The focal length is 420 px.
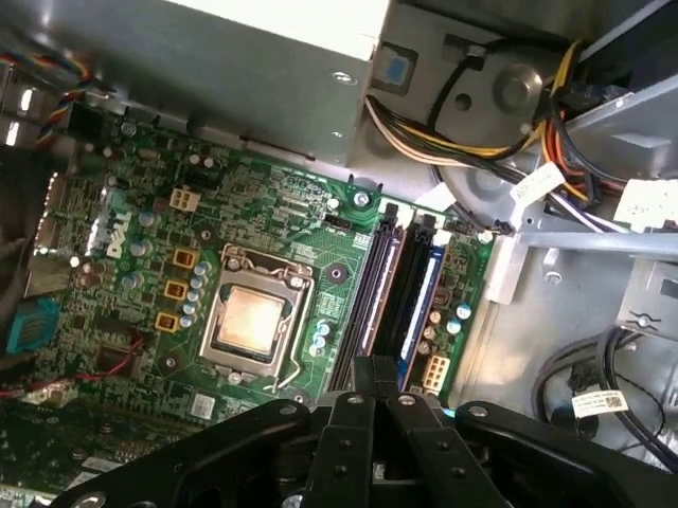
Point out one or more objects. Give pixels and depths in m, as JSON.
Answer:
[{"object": "motherboard", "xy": [128, 275], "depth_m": 0.223}]

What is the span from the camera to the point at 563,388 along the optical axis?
0.257 meters

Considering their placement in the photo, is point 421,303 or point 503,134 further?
point 503,134

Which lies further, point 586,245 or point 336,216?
point 336,216

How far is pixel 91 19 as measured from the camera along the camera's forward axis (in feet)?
0.369

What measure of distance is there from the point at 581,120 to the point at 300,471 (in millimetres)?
177

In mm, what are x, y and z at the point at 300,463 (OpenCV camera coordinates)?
(-10, 52, 107)

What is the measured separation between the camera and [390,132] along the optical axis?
0.720ft

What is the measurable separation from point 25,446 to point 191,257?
0.367 ft

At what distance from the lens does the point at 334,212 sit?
0.231 metres

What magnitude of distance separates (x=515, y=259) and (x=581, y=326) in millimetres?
65

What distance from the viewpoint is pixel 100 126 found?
0.730 ft

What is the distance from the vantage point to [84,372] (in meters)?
0.235

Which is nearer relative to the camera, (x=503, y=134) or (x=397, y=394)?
(x=397, y=394)

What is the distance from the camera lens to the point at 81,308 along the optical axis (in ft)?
0.761

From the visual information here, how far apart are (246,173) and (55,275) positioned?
0.389 ft

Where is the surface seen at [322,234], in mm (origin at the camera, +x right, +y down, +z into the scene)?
(-9, -13, 232)

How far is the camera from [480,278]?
0.236 m
